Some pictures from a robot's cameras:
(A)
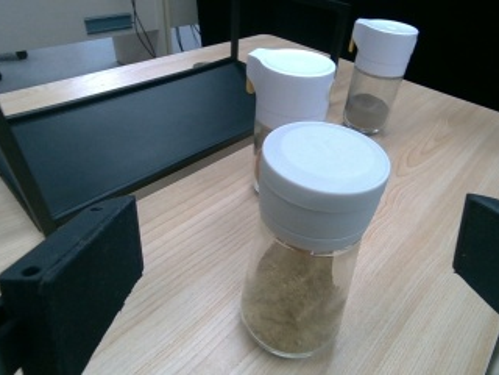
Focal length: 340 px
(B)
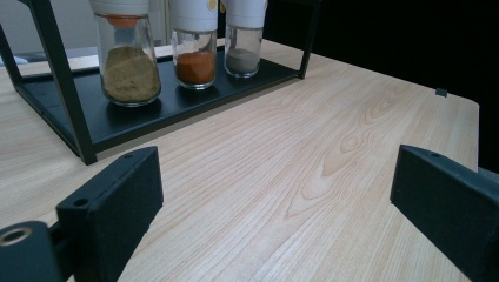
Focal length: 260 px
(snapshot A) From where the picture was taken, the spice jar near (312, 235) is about 16.2 centimetres away.
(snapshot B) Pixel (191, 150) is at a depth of 30.2 centimetres.
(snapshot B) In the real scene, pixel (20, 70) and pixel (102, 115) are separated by 24.1 centimetres, point to point.
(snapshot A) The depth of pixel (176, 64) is 63.4 centimetres.
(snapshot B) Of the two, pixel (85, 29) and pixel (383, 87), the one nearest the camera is pixel (383, 87).
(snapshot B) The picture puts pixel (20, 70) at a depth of 42.7 centimetres.
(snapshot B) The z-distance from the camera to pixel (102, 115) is 32.3 centimetres.
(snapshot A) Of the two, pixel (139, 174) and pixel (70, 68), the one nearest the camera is pixel (139, 174).
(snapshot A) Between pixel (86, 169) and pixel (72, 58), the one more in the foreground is pixel (86, 169).
